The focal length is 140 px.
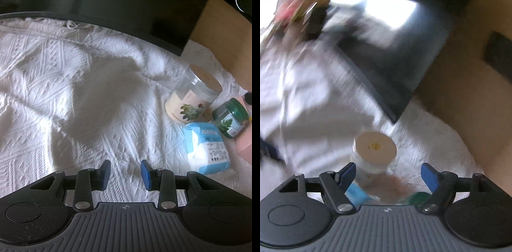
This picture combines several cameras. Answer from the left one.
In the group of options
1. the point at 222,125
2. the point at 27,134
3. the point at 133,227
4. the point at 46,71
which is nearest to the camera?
the point at 133,227

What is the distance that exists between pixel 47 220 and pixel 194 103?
9.64 inches

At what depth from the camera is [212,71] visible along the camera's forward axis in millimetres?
348

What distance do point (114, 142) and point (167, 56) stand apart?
0.865ft

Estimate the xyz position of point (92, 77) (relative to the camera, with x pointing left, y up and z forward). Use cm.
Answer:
(5.5, 7.8, 22.2)

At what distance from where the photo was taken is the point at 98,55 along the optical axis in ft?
0.793

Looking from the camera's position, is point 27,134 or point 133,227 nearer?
point 133,227

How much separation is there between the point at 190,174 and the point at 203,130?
16.3 cm

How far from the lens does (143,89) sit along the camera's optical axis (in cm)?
29.2

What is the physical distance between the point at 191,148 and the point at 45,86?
250 mm

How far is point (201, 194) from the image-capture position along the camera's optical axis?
61mm

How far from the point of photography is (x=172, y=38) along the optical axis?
0.248 meters

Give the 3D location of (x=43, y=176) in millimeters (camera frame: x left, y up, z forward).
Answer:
(100, -60, 145)

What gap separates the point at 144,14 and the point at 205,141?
26.8 cm

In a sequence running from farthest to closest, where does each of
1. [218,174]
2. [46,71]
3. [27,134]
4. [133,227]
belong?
[218,174], [46,71], [27,134], [133,227]

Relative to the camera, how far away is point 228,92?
0.373m

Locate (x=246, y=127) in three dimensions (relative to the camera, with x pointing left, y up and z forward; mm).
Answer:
(-312, -1, 277)

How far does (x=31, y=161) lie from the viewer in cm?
14.9

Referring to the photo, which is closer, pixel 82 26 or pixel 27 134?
pixel 27 134

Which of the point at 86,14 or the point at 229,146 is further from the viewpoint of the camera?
the point at 229,146

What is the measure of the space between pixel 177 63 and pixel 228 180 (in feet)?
0.995

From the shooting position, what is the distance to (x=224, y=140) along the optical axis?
28.7cm

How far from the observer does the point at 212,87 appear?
19.9 centimetres
